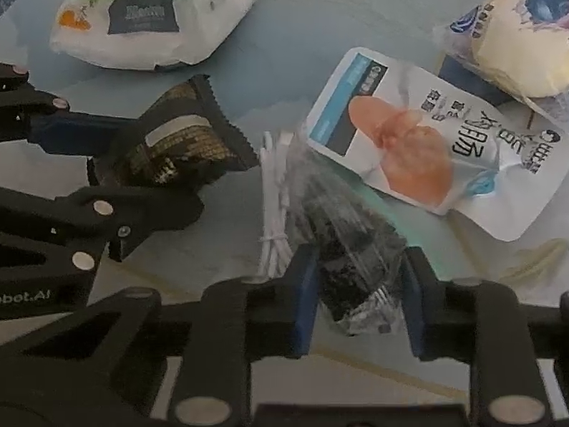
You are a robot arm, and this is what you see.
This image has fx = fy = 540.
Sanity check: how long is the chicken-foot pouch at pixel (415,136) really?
104 millimeters
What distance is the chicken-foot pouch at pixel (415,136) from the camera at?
218 millimeters
